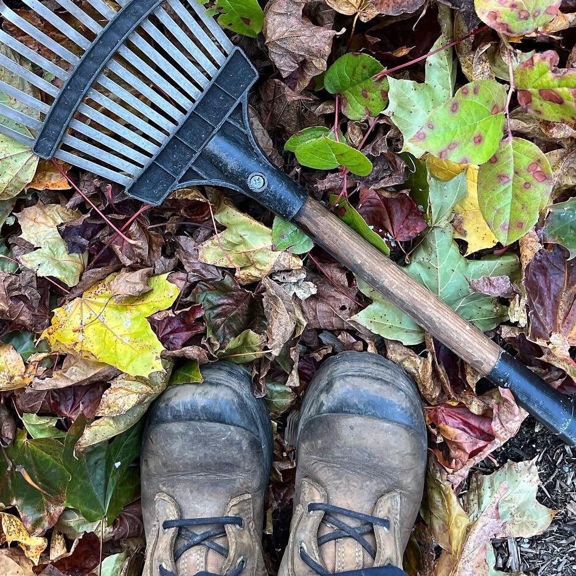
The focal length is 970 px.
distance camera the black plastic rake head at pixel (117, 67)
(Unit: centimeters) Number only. 84.1
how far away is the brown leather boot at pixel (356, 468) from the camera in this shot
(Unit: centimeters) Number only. 93.2
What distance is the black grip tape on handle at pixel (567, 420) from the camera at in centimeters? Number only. 88.6
